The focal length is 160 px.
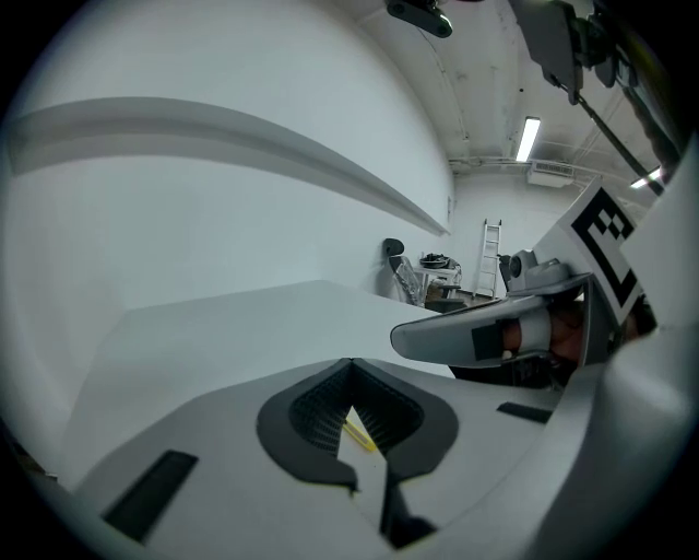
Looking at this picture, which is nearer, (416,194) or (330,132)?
(330,132)

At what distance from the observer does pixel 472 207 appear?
332.7 centimetres

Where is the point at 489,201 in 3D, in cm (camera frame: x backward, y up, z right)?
(-302.8, 184.3, 338.7)

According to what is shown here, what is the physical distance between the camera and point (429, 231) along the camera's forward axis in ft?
8.727

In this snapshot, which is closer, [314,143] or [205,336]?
[205,336]

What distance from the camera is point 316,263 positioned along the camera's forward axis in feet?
3.321

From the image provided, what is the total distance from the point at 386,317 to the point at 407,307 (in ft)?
0.511

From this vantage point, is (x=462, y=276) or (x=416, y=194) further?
(x=462, y=276)

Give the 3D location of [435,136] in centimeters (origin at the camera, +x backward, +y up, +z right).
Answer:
(-208.1, 241.9, 146.2)

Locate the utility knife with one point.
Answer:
[360, 434]

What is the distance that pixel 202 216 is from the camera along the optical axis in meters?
0.506

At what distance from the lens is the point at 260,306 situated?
0.559m

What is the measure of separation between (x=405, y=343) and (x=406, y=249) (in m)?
2.076

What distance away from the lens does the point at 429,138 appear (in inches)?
73.65

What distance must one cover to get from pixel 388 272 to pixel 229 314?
153.5cm

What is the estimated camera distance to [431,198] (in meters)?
2.114

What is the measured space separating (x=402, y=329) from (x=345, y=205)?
1.142 meters

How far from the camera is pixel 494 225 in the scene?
301.1 centimetres
